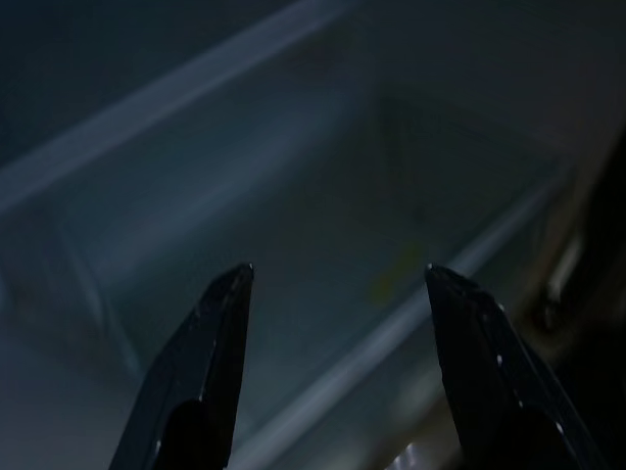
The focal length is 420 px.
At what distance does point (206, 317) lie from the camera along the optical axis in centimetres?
8.1

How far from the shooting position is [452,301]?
0.302 ft

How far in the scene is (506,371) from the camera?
7.0 centimetres

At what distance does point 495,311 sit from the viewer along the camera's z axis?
3.19 inches

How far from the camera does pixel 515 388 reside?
6.7cm

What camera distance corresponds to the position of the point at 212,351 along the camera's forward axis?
0.075 meters

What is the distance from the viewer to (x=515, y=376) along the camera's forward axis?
0.226ft

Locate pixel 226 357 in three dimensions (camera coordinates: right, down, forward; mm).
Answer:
(-16, 23, 79)

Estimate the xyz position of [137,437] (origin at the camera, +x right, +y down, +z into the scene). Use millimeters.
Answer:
(-26, 31, 63)

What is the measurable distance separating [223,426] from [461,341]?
0.051 metres

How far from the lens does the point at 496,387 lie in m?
0.071

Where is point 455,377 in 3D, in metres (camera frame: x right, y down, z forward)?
(0.031, 0.031, 0.090)

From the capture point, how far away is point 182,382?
0.228 feet
